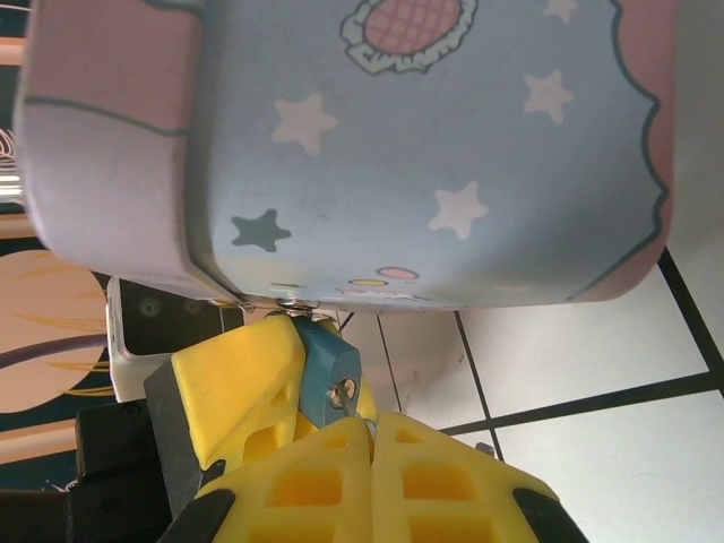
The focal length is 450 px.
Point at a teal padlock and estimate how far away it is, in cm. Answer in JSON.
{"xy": [333, 370], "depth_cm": 11.0}
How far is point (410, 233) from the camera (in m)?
0.061
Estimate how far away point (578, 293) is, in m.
0.073
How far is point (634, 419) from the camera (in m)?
0.117
